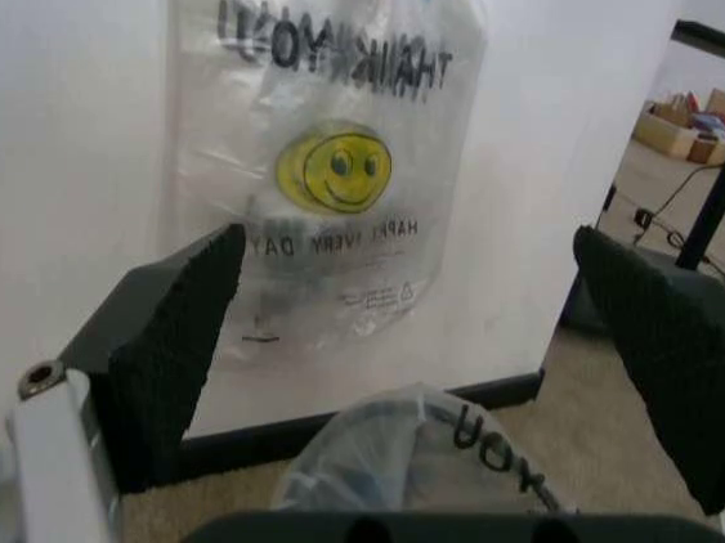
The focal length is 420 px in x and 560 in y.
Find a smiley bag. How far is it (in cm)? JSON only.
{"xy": [329, 41], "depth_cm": 38.5}
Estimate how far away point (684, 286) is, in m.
0.091
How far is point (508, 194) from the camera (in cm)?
60.0
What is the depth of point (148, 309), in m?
0.083
